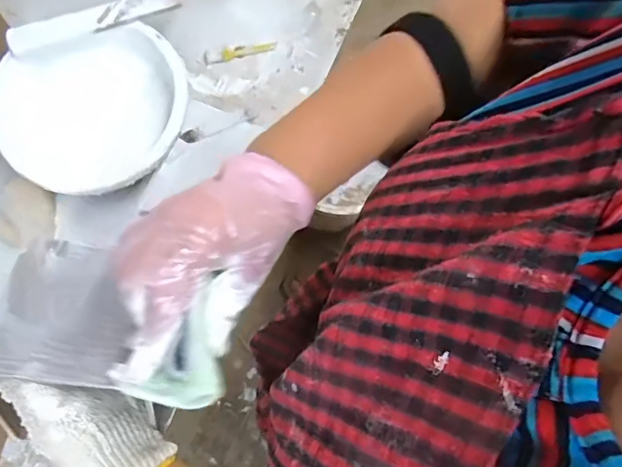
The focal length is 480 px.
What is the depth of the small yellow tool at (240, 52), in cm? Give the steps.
Edges: (203, 60), (277, 42)
Physical span across the line of sight ≈ 10.4 cm
Span in pixels = √((277 − 203)² + (60 − 42)²) = 76 px
Depth = focal length × physical span / span in pixels = 480 × 10.4 / 76 = 65.7 cm
